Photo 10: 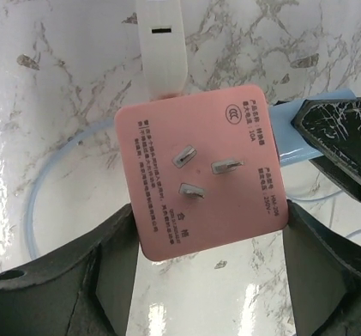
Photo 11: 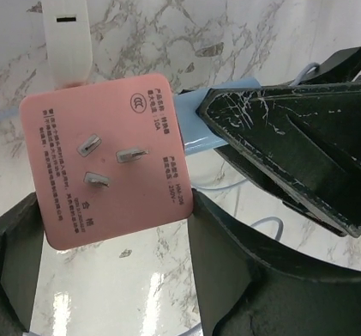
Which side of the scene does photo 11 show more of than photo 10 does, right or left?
right
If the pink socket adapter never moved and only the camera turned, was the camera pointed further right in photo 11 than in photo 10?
yes
